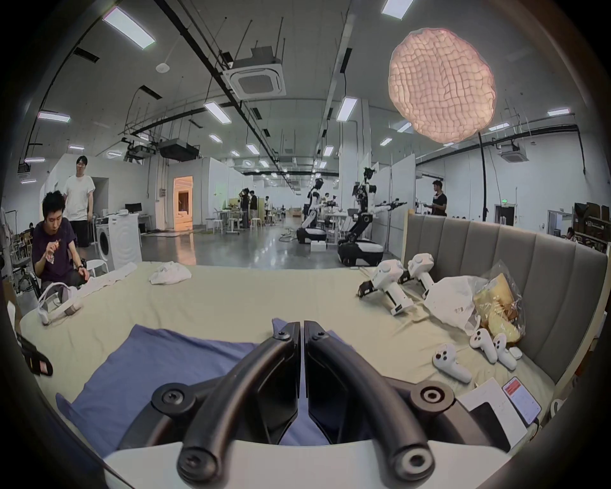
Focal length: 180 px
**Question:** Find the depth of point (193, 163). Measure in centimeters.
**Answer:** Maybe 589.3 cm.

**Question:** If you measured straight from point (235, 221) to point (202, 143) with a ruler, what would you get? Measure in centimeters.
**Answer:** They're about 377.2 cm apart.

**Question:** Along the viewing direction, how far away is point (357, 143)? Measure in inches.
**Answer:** I'd estimate 215.0 in.

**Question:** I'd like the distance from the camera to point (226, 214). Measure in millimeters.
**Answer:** I'd say 6152 mm.

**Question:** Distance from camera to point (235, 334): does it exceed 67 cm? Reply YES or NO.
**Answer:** NO

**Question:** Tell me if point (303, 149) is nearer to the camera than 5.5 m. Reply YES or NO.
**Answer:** NO

